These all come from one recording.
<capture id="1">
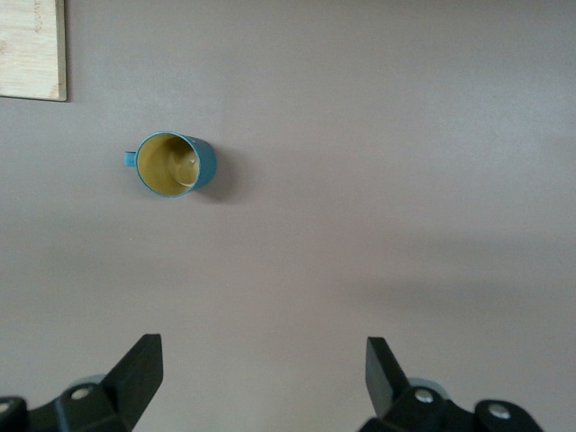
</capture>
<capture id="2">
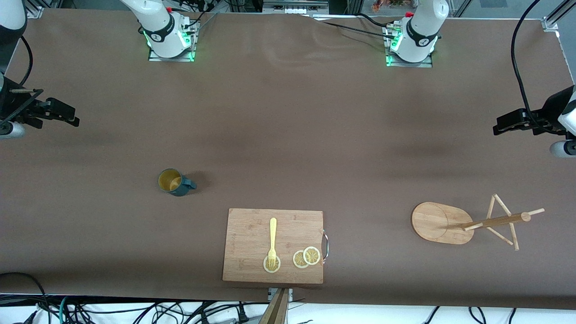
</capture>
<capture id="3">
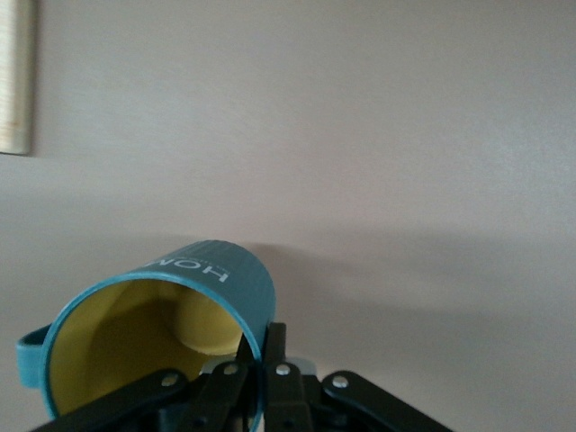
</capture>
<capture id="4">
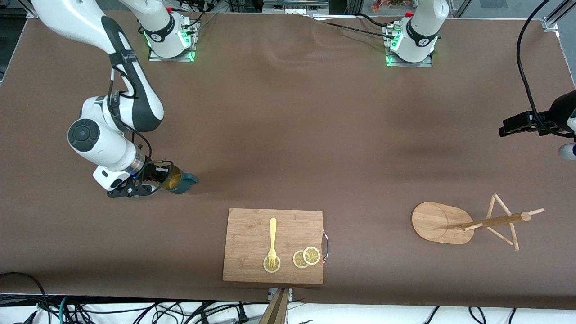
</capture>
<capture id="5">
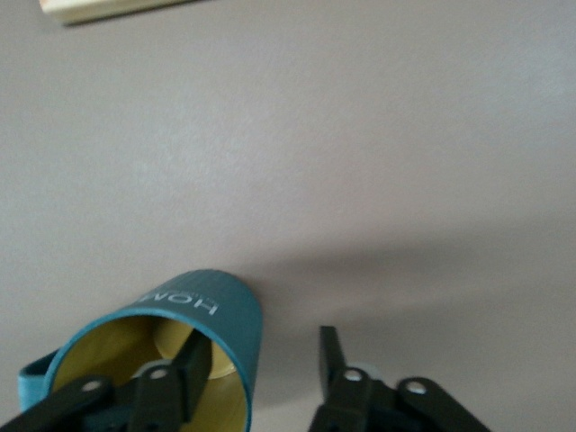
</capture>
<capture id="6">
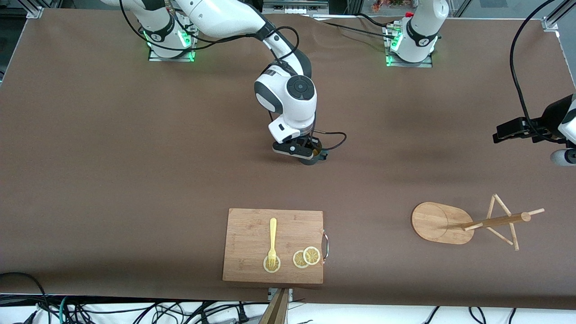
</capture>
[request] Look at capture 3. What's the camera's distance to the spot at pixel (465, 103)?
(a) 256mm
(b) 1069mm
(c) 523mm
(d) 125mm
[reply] (a) 256mm
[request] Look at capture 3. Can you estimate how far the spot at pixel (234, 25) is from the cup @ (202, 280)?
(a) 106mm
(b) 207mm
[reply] (b) 207mm
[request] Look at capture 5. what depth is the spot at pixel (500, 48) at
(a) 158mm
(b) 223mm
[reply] (b) 223mm
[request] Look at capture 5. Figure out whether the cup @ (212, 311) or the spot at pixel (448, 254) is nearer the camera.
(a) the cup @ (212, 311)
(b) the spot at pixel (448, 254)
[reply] (a) the cup @ (212, 311)
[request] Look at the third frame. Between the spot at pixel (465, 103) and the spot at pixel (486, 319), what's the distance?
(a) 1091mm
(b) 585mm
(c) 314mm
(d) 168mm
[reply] (d) 168mm
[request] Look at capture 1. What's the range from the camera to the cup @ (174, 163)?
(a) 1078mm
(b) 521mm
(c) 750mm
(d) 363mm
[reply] (b) 521mm
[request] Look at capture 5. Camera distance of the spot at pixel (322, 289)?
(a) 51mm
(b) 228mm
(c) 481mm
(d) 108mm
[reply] (b) 228mm
